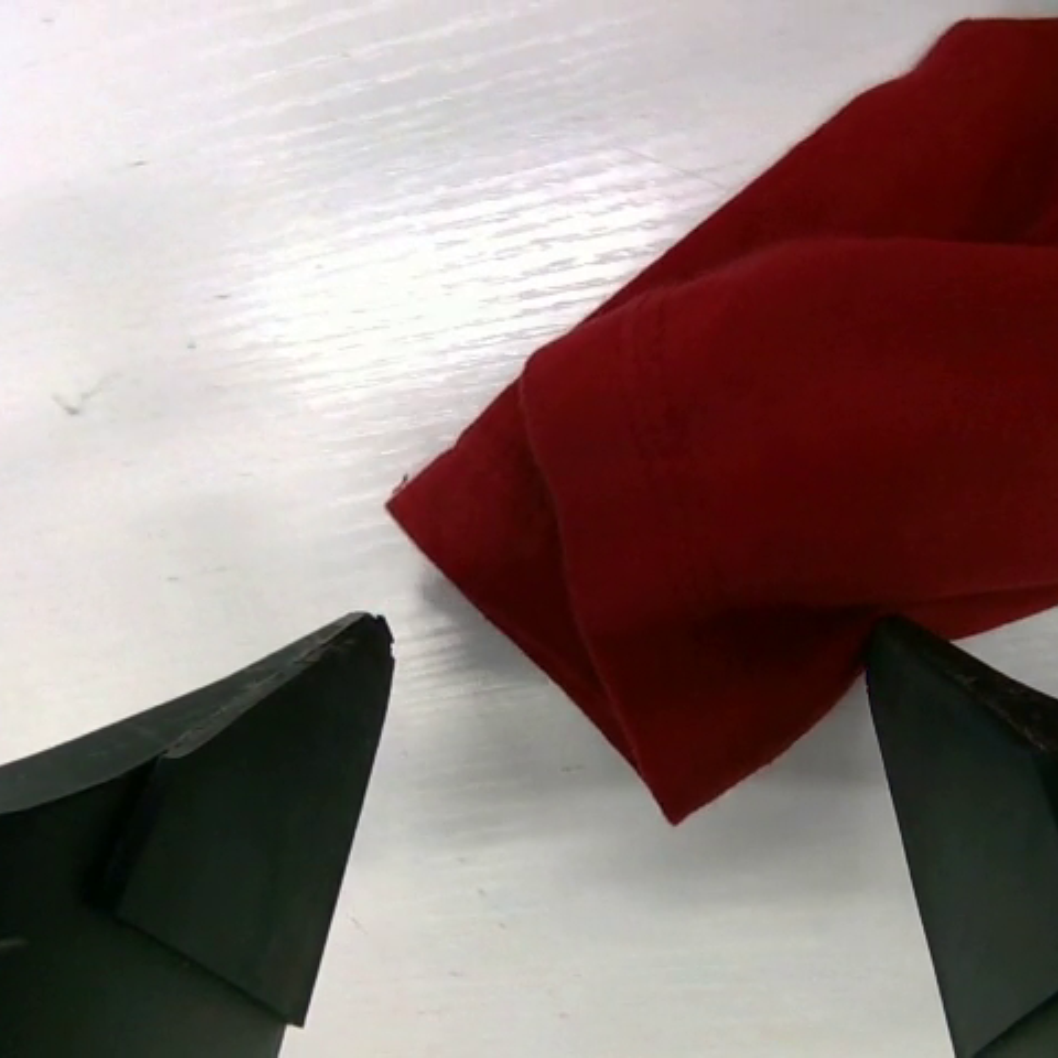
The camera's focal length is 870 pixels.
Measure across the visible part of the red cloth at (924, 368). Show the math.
Real size: about 8.5 cm
Endpoints: (819, 130), (1032, 612)
Apparent size = sqrt((1032 - 819)^2 + (612 - 130)^2) = 527 px
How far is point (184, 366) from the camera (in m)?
0.15
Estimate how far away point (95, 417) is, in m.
0.16
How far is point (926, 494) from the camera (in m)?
0.12
